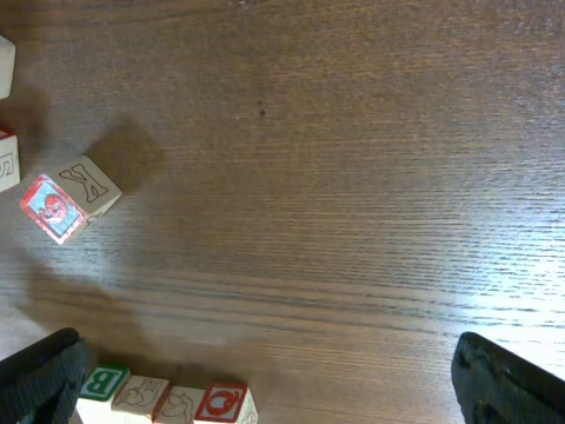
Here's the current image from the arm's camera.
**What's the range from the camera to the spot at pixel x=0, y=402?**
Maybe 0.064 metres.

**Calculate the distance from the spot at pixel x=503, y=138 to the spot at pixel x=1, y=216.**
Just about 0.282 metres.

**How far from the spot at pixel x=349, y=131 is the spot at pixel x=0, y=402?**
It's about 0.148 metres.

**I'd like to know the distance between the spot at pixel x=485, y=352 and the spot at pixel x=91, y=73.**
About 0.194 metres, straight-line.

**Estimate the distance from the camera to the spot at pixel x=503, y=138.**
0.159 metres or so.

